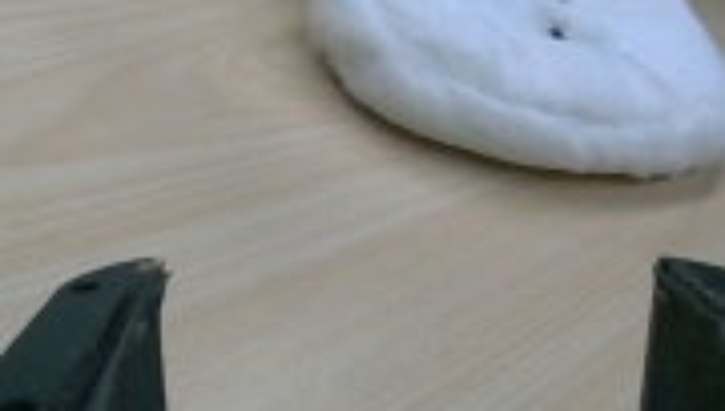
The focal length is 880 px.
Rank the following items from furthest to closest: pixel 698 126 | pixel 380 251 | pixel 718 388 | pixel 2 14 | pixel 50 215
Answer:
pixel 698 126, pixel 2 14, pixel 380 251, pixel 50 215, pixel 718 388

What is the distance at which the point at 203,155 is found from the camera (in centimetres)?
21.0

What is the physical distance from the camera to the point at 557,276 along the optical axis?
8.67 inches

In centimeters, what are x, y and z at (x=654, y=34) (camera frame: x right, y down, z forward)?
(9.3, -5.4, 28.4)

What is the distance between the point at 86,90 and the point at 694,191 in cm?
18.4

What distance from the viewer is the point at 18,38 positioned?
0.729 ft

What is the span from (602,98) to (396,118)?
59 millimetres

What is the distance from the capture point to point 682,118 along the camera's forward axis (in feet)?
0.854

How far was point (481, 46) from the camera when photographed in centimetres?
24.2

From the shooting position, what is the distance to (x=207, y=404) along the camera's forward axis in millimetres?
156

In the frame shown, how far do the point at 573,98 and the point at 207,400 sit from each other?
0.141 meters

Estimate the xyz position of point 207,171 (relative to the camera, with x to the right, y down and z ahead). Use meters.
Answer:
(-0.037, -0.008, 0.206)

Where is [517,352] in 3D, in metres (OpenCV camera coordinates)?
(0.034, 0.033, 0.194)

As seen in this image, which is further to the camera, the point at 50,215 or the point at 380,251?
the point at 380,251

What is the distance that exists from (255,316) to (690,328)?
10.1 centimetres

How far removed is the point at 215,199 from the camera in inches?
7.86

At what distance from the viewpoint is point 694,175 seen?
0.938ft

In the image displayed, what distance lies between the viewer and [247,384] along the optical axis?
162mm

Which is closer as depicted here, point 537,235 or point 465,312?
point 465,312

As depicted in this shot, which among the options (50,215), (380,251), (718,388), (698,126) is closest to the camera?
(718,388)

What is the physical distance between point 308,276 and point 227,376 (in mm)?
35

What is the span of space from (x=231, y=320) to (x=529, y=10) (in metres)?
0.147
